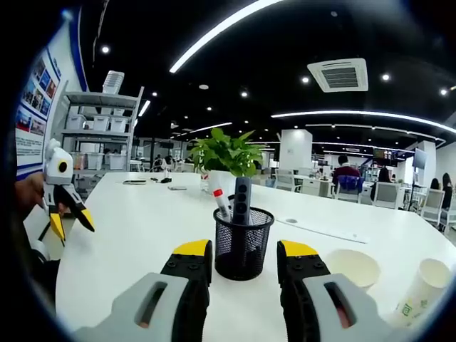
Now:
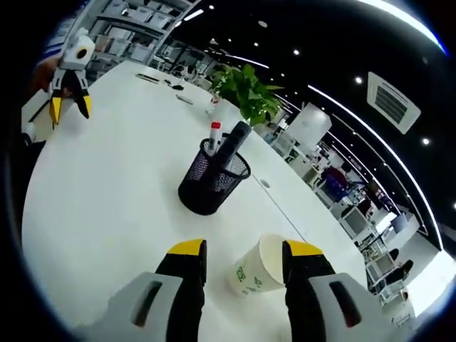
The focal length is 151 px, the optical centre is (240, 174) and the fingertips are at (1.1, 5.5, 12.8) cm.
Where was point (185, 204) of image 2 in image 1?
[229, 277]
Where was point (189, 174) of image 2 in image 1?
[219, 249]
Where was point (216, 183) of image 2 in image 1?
[249, 242]
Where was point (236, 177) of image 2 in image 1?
[262, 227]
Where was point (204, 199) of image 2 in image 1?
[244, 264]
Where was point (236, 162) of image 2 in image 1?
[254, 215]
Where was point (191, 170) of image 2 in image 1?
[219, 244]
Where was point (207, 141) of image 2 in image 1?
[218, 211]
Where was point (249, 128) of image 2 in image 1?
[248, 180]
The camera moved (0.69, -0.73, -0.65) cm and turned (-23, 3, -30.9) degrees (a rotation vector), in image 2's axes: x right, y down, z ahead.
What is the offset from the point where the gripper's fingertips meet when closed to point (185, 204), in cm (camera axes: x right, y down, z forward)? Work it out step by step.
In image 1: (229, 277)
Lens distortion: too large to triangulate
Depth ≈ 23.2 cm
Right of the camera ≈ -9.0 cm
Down from the camera ≈ 5.0 cm
Offset = (right, down, depth) − fingertips = (-9.0, 5.0, 23.2) − (1.1, 5.5, 12.8) = (-10.1, -0.5, 10.4) cm
If I closed now, would that point be between the fingertips? no
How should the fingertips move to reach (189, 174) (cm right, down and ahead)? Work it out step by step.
In image 1: (219, 249)
Lens distortion: small
Corrected for the turn = (219, 249) rotated by (23, -3, 30.9) degrees = (196, 165)
Shift in y = 165 − 174 = -9 px, too small to triangulate
Depth ≈ 22.6 cm
Right of the camera ≈ -7.9 cm
Down from the camera ≈ 0.1 cm
Offset = (right, down, depth) − fingertips = (-7.9, 0.1, 22.6) − (1.1, 5.5, 12.8) = (-9.0, -5.4, 9.8) cm
If I closed now, would that point be between the fingertips? no
